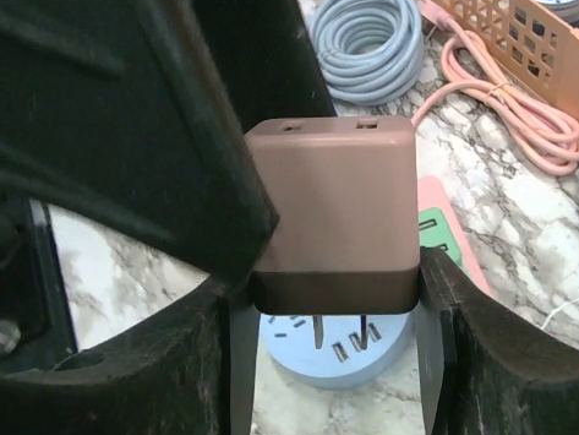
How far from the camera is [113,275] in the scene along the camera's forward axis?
45.5cm

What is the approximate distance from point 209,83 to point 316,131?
41 millimetres

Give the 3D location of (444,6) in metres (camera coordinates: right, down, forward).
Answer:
(0.148, -0.201, 0.482)

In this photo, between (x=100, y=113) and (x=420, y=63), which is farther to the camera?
(x=420, y=63)

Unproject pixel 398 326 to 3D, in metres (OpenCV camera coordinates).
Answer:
(0.069, 0.068, 0.331)

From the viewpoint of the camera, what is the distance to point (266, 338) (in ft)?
1.165

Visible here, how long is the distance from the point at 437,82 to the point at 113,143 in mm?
423

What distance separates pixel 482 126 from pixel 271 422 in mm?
278

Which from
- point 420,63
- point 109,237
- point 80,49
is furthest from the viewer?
point 109,237

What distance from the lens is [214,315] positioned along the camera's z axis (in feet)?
0.326

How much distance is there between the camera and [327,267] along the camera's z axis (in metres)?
0.123

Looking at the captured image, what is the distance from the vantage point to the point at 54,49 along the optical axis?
8.0cm

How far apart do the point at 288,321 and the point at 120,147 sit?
0.284 m

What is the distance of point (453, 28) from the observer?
44.3cm

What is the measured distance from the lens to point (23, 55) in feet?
0.266

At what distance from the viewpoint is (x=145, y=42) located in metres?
0.077

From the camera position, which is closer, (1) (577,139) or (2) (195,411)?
(2) (195,411)

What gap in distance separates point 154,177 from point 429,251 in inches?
2.95

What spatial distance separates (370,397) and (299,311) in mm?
240

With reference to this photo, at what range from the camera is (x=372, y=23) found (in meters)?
0.478

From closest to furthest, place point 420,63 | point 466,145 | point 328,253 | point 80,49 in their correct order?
point 80,49 < point 328,253 < point 466,145 < point 420,63

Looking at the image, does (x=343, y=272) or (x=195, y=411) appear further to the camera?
(x=343, y=272)

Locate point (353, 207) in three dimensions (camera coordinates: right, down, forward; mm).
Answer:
(14, -2, 117)
